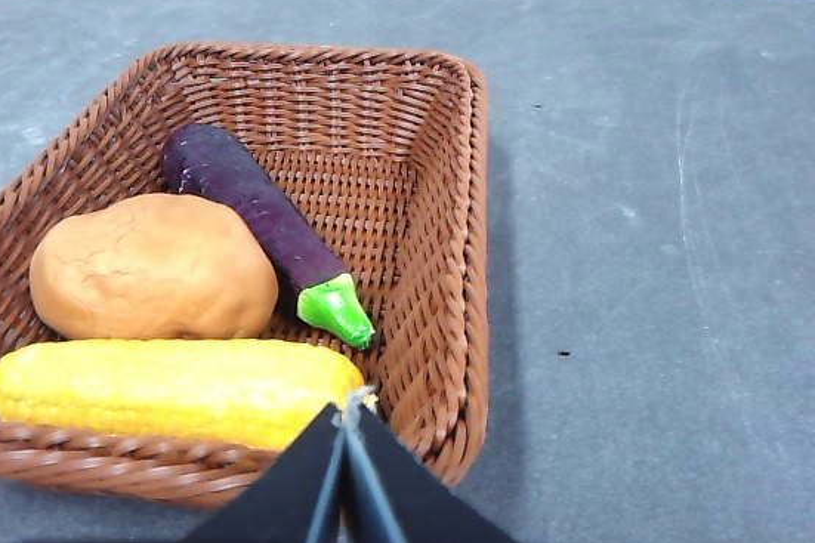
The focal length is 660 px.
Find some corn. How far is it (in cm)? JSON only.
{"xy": [250, 392], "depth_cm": 21.0}
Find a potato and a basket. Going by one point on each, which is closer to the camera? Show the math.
Potato: at (156, 267), depth: about 23.3 cm
Basket: at (369, 135), depth: about 38.8 cm
Depths: 23.3 < 38.8
Closer: potato
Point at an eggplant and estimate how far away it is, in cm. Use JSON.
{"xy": [204, 163], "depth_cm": 31.1}
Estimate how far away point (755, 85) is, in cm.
48.6
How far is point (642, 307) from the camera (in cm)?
30.9
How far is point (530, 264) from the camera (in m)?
0.334
